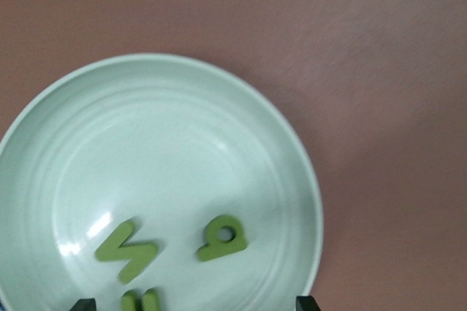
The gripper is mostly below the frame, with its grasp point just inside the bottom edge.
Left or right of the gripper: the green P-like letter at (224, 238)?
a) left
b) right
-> b
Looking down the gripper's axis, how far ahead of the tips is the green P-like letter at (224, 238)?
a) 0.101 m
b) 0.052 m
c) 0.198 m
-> b
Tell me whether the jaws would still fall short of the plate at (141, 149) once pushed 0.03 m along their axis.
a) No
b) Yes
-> b
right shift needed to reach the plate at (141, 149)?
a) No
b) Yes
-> a
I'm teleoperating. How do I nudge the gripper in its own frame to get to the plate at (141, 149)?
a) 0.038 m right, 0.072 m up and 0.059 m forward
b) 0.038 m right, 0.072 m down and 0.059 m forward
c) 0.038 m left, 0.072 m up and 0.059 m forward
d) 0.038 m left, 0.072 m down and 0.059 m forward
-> c
